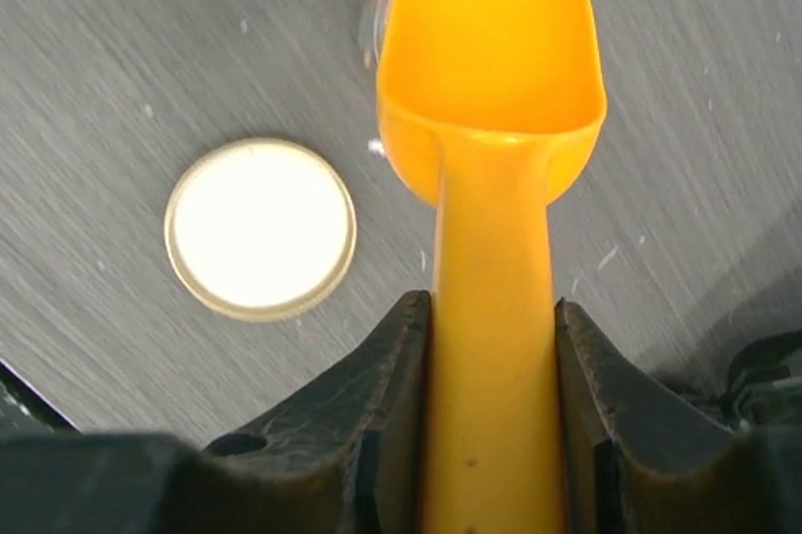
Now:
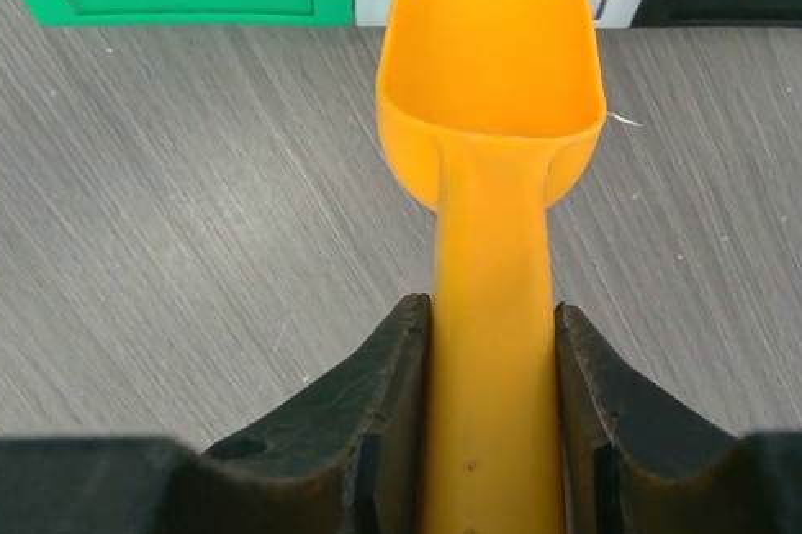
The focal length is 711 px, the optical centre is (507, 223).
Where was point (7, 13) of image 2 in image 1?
out of view
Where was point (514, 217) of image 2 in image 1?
moved
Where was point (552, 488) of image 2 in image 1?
on the gripper
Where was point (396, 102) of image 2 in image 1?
moved
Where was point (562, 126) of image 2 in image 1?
moved
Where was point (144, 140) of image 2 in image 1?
out of view
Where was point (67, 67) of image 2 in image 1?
out of view
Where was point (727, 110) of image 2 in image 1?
out of view
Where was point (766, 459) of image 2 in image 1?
on the gripper
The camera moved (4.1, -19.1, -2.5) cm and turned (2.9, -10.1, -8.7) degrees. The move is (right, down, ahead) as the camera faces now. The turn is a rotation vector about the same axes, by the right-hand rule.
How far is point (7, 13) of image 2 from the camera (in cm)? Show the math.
Match in image 1: out of view, so can't triangulate
Depth ≈ 29.4 cm
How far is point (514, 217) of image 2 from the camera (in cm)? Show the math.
Match in image 1: it moved, so can't triangulate
Depth ≈ 13.8 cm
